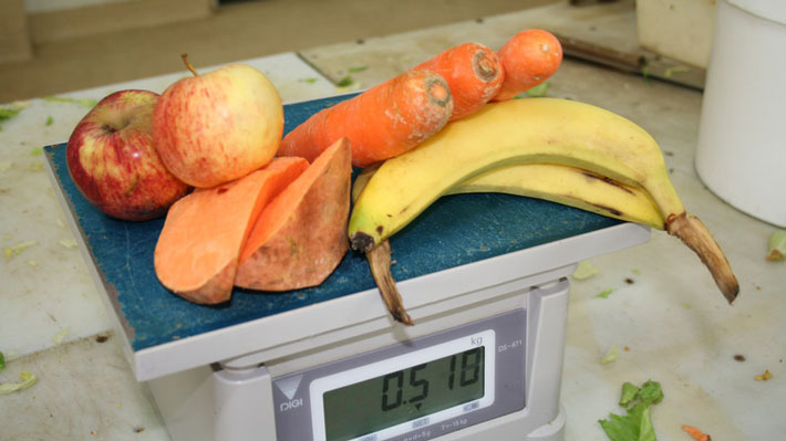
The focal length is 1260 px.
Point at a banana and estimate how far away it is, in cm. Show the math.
Pixel: (528, 145)
Opposite edges: (382, 165), (668, 175)
Span in pixels = √((668 - 382)² + (175 - 165)²) = 286 px
Real span ≈ 16.1 cm
Distance = focal length × real span / span in pixels = 1260 × 16.1 / 286 = 70.9 cm
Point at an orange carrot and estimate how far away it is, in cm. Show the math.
Pixel: (378, 119)
Opposite edges: (278, 153), (451, 97)
Span in pixels = √((451 - 278)² + (153 - 97)²) = 182 px
Real span ≈ 9.8 cm
Distance = focal length × real span / span in pixels = 1260 × 9.8 / 182 = 67.8 cm
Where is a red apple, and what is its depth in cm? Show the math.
Pixel: (218, 125)
Opposite edges: (158, 151), (279, 96)
Span in pixels = √((279 - 158)² + (151 - 96)²) = 133 px
Real span ≈ 6.9 cm
Distance = focal length × real span / span in pixels = 1260 × 6.9 / 133 = 65.4 cm
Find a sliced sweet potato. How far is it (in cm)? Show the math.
Pixel: (216, 231)
Opposite edges: (167, 287), (281, 158)
Span in pixels = √((281 - 167)² + (287 - 158)²) = 172 px
Real span ≈ 8.9 cm
Distance = focal length × real span / span in pixels = 1260 × 8.9 / 172 = 65.2 cm
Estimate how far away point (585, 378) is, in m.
0.878
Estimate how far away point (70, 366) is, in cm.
89.3
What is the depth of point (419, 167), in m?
0.693
